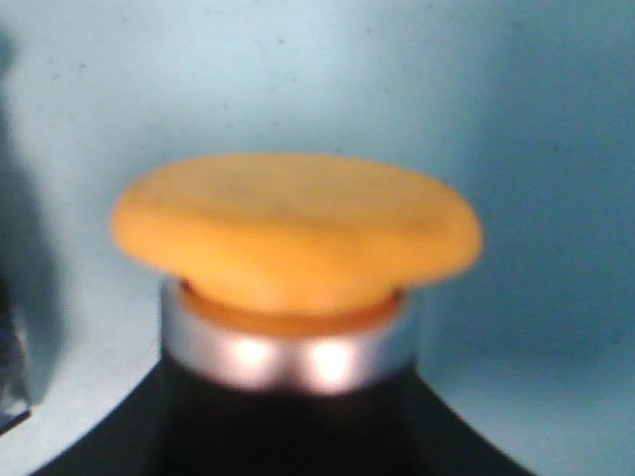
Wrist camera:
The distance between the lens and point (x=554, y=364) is 15 centimeters.
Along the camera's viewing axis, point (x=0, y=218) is 16 centimeters out.
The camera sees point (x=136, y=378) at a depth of 16 centimeters.
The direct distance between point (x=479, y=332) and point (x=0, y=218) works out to 12 centimeters.
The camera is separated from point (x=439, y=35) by 15 centimeters.
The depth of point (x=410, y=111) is 15 centimeters.
